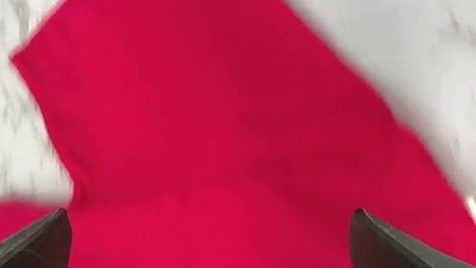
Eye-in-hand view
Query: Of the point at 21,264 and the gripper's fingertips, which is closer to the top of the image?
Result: the gripper's fingertips
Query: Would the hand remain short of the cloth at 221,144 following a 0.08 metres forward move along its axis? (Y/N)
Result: Y
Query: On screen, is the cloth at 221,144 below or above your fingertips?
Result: above
